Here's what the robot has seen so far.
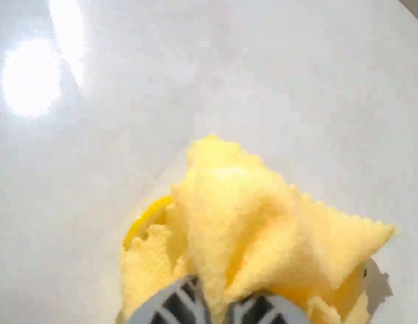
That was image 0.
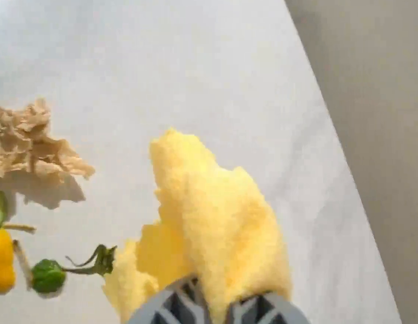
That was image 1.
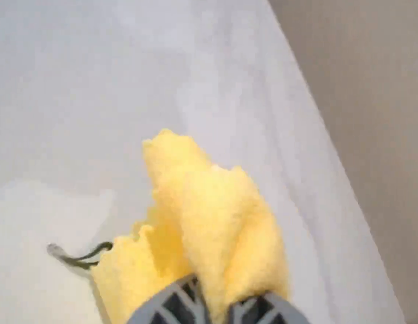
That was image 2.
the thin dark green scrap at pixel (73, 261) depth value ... 18.5 cm.
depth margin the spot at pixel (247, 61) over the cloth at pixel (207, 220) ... 42.9 cm.
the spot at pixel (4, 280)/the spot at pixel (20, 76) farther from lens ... The spot at pixel (20, 76).
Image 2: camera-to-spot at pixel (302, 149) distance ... 59.8 cm.
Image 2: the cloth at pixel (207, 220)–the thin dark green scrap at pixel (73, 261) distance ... 11.4 cm.
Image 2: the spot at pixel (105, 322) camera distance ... 18.5 cm.
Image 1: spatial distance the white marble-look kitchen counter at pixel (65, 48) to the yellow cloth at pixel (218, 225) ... 26.1 cm.
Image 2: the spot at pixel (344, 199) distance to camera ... 73.5 cm.
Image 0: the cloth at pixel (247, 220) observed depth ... 10.1 cm.
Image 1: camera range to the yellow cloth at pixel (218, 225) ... 10.1 cm.
